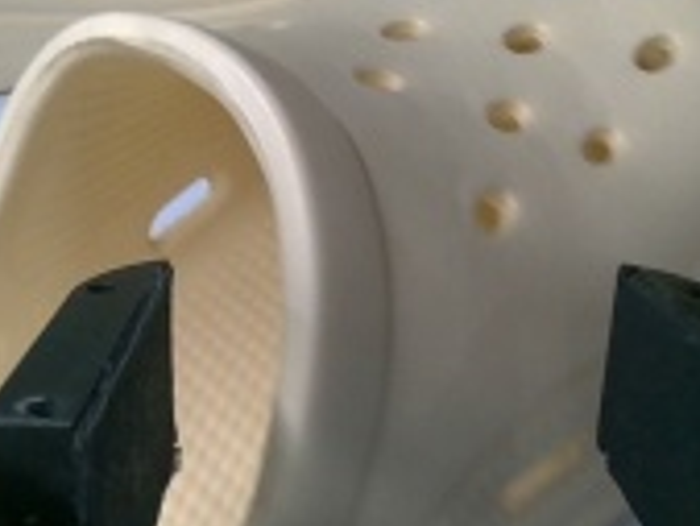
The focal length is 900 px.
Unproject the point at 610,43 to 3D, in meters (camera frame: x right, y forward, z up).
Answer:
(0.045, 0.157, 0.038)

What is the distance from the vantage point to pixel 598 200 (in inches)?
5.14

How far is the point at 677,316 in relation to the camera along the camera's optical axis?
8.7 centimetres

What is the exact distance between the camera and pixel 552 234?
0.124 m

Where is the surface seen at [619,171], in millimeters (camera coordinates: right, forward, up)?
(41, 139, 14)

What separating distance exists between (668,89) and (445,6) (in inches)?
1.60

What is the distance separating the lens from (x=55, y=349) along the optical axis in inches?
3.13

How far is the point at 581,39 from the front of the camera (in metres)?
0.157

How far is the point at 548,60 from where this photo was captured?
0.502 feet

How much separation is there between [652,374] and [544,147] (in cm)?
5.7

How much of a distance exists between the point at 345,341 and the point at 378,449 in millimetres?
15

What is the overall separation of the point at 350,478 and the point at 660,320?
0.034m

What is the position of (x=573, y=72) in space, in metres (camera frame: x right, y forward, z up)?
(0.037, 0.152, 0.032)

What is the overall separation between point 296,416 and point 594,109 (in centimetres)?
9.0

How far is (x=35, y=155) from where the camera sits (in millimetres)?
152

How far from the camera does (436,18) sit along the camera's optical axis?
15.7 cm

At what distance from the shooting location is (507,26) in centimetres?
15.8
